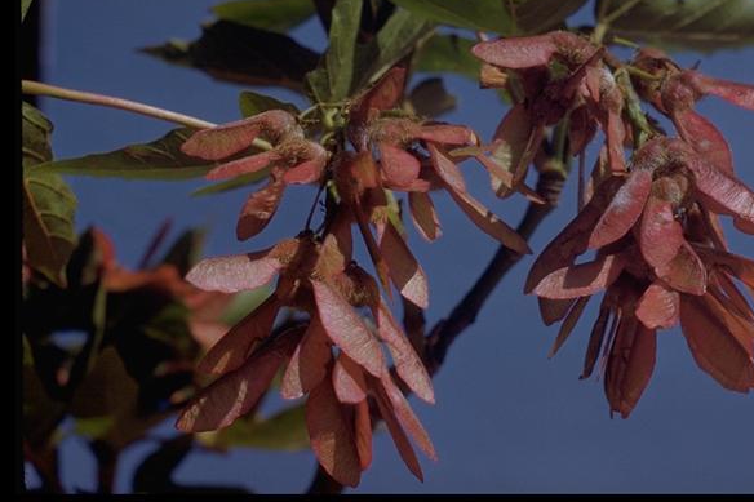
Which object lies further away from the lens, the spot at pixel [549, 4] or the green leaf at [718, 20]?
the green leaf at [718, 20]
Determine whether the brown stem at [491, 274] is positioned at a distance of less than 25 inches from the camera. Answer yes or no.
yes
Depth of the leaf stem at [122, 106] from the viewer?
17.6 inches
